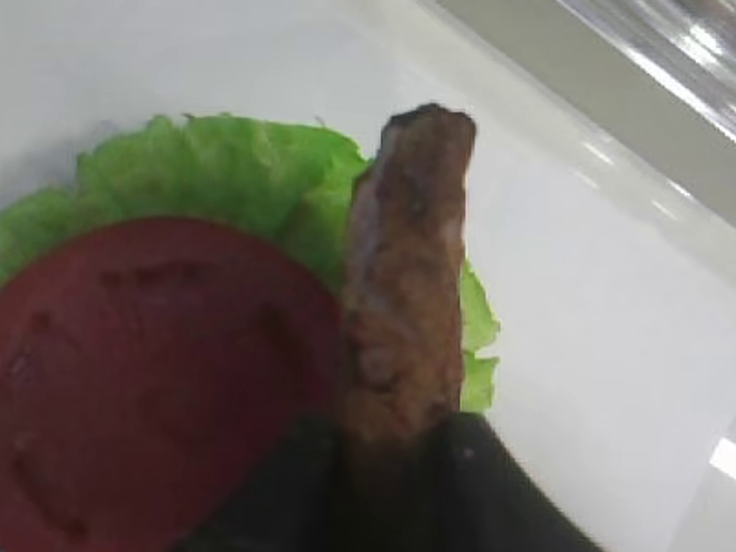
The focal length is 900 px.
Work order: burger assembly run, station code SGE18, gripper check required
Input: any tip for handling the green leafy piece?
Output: Grip it lightly, since the leaf looks thin and could tear.
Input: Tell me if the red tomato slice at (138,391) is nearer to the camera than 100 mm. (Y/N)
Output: N
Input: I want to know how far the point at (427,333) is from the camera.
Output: Its depth is about 112 mm.
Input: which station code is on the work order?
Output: SGE18
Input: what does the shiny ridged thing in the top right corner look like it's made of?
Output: silvery metal, maybe foil
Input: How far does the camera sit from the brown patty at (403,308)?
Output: The depth is 112 mm.
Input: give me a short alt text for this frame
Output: Dark gripper fingers holding a brown piece of food above a white surface, next to a red disc and green lettuce.
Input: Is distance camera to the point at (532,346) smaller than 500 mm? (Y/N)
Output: Y
